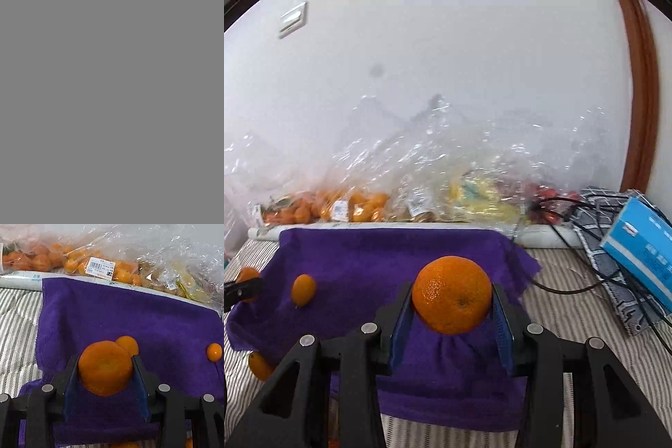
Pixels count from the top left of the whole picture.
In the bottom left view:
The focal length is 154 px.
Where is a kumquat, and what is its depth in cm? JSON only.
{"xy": [214, 352], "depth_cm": 21.2}
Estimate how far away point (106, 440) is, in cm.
10.1
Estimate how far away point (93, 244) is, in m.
0.289
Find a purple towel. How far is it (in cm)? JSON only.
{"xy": [133, 312], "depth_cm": 25.0}
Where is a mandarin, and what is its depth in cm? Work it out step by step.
Location: (105, 368)
Endpoints: (78, 368), (132, 368)
Size in pixels = 132 - 78 = 54 px
Actual size: about 3.7 cm
Distance = focal length * actual size / size in pixels = 154 * 3.7 / 54 = 10.6 cm
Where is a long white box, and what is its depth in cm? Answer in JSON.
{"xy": [8, 278], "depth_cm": 22.0}
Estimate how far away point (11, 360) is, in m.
0.159
